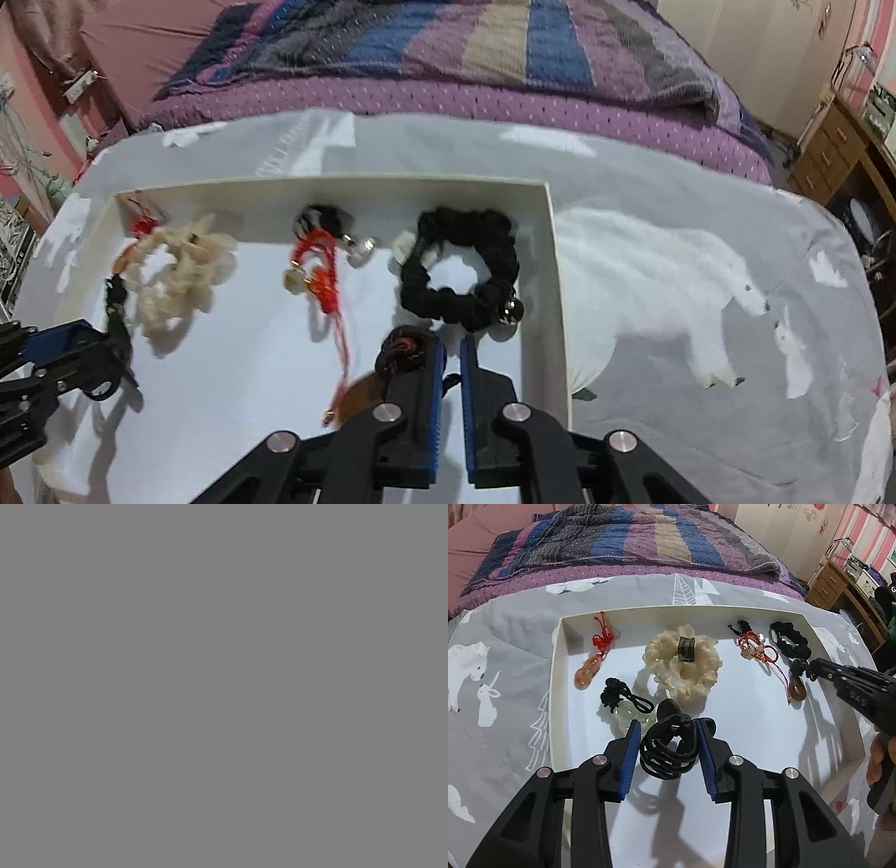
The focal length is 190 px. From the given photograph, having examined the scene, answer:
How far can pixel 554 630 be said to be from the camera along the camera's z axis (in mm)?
181

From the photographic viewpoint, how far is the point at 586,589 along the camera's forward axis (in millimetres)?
218

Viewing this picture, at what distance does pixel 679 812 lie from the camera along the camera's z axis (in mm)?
129

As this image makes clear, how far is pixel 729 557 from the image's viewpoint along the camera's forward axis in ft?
2.579

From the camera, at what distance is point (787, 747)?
0.168m

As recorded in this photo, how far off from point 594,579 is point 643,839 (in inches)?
12.50

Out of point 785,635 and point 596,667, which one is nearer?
point 596,667

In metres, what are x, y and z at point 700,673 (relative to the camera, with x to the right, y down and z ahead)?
(0.025, -0.011, 0.167)

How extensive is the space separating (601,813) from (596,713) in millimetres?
113

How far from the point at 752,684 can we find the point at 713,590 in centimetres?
15.4

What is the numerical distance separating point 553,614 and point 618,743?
0.636ft

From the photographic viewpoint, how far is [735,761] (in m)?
0.074

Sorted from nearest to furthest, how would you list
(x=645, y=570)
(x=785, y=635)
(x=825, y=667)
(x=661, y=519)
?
(x=825, y=667) < (x=785, y=635) < (x=645, y=570) < (x=661, y=519)

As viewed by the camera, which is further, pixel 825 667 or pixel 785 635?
pixel 785 635

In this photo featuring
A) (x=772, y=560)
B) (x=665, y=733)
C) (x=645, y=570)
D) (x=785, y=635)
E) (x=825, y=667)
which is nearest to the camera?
(x=665, y=733)

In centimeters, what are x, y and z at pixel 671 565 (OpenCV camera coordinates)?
(0.0, -55.0, 74.7)

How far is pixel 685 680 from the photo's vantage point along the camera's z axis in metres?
0.167

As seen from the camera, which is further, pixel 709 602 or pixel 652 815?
pixel 709 602

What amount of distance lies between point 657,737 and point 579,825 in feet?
0.251

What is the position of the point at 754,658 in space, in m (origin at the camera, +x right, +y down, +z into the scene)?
(0.099, -0.032, 0.211)

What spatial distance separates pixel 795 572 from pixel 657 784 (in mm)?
3168

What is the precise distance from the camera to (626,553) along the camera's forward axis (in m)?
0.700

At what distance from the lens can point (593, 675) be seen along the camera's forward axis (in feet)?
0.547
